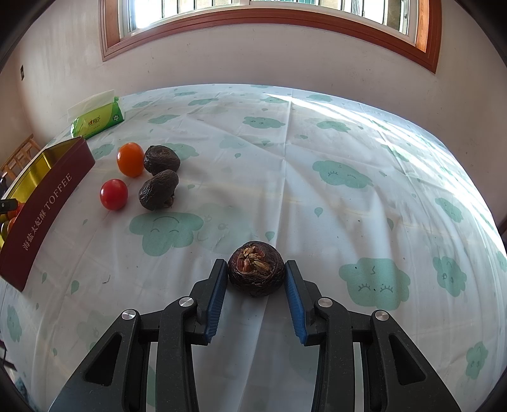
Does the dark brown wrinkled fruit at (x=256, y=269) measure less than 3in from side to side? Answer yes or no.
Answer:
Yes
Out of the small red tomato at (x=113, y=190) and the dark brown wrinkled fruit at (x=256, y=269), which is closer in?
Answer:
The dark brown wrinkled fruit
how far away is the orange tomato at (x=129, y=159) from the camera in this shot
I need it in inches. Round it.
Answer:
7in
